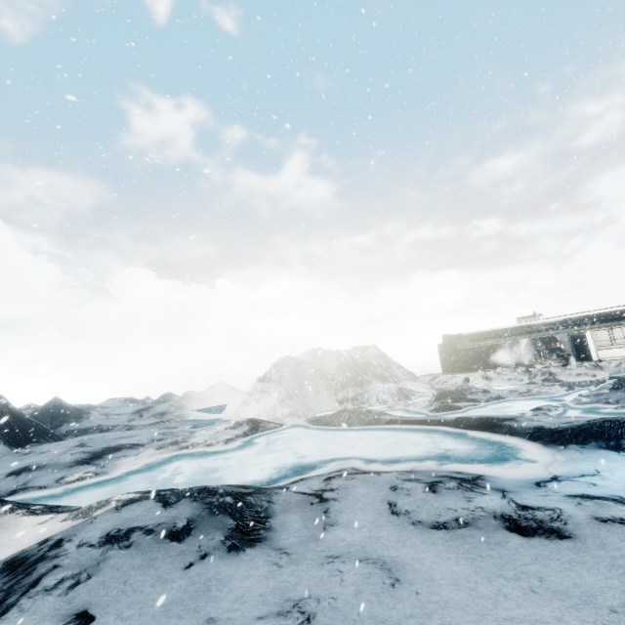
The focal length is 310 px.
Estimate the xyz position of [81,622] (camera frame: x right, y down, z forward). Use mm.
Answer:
(-3135, 4209, 4242)

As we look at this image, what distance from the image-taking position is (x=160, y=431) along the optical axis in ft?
81.0

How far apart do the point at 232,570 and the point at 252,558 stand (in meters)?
0.44

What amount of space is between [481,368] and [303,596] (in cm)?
3591

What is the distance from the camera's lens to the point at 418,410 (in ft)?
67.1

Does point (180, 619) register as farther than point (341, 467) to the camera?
No

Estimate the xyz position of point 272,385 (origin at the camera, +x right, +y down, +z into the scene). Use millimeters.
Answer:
(-3490, 6421, 27578)

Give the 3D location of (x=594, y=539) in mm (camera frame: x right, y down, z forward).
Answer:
(4332, 3491, 4805)

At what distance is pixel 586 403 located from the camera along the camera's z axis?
620 inches

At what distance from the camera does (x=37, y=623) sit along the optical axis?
428 cm

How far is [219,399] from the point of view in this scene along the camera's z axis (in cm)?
5019

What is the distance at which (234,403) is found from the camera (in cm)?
3147

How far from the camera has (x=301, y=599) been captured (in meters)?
4.37

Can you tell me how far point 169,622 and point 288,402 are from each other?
21975 millimetres

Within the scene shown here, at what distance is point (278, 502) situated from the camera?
8.04 m

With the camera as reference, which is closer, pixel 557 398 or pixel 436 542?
pixel 436 542

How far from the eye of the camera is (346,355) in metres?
33.8

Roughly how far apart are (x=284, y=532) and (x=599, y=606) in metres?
5.04

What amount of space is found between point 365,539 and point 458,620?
7.27 ft

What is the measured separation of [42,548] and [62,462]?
39.2 ft

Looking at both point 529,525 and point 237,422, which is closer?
point 529,525

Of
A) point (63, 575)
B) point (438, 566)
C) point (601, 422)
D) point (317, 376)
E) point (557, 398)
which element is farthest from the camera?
point (317, 376)

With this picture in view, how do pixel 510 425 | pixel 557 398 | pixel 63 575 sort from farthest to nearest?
pixel 557 398, pixel 510 425, pixel 63 575
